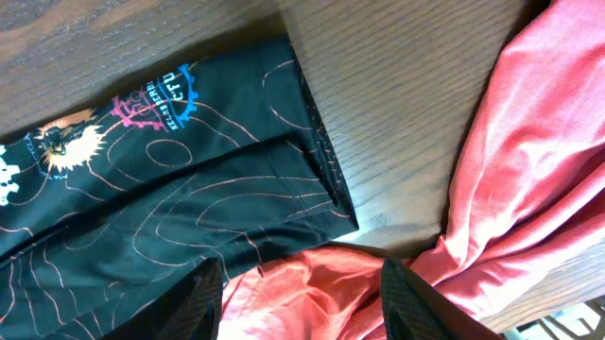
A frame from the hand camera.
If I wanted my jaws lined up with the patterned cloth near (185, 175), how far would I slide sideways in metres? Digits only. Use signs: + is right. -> -0.066
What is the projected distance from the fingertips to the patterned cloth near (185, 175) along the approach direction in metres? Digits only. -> 0.087
